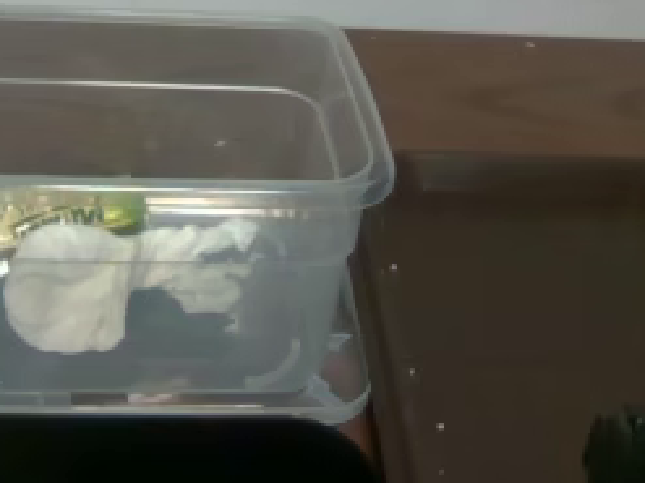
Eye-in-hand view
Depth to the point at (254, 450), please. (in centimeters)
26.4 cm
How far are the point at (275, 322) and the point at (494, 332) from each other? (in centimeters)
11.4 cm
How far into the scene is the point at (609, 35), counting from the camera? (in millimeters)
641 mm
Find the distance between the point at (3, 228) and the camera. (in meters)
0.253 m
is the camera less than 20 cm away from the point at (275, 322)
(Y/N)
N
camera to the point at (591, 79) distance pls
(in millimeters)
581 mm
